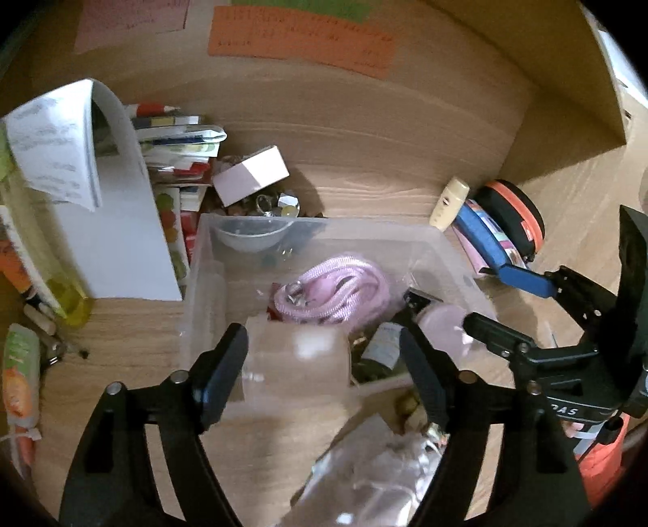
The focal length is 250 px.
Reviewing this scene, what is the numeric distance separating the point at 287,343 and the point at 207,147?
15.9 cm

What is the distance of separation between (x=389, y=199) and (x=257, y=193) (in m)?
0.225

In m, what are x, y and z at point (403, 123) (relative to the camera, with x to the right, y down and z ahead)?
(0.109, -0.196, 0.293)

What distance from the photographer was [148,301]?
211mm

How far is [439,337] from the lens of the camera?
20.3cm

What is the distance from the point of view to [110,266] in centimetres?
16.9

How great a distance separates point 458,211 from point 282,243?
0.297m

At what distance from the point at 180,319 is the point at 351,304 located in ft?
0.541

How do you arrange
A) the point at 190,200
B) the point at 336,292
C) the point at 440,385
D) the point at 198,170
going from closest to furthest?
the point at 440,385
the point at 198,170
the point at 190,200
the point at 336,292

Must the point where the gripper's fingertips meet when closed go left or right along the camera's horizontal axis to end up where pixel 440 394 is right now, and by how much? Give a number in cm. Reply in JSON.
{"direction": "right", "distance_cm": 3.8}

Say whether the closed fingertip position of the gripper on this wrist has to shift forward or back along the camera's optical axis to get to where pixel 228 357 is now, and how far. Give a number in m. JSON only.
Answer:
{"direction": "back", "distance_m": 0.044}

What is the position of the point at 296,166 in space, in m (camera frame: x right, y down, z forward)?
(-0.036, -0.127, 0.303)

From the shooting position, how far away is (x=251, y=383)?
0.429 ft

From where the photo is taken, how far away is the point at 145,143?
0.146 m

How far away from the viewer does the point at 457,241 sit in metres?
0.411

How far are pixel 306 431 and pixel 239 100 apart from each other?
0.326 metres

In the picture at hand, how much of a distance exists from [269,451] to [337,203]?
1.064 feet

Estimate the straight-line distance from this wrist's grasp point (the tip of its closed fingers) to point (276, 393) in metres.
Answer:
0.049

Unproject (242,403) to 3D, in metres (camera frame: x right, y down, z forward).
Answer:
(-0.043, 0.072, 0.112)

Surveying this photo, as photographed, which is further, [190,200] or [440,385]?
[190,200]

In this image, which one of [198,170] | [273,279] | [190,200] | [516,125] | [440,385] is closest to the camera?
[440,385]

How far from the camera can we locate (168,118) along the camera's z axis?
17.0cm

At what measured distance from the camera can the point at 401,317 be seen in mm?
225

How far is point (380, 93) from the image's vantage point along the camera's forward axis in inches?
9.97

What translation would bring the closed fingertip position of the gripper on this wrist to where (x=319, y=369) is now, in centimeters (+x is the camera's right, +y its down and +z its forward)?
(-0.3, 2.8, 1.4)

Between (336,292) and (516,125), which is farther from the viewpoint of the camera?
(516,125)

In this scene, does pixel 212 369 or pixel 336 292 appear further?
pixel 336 292
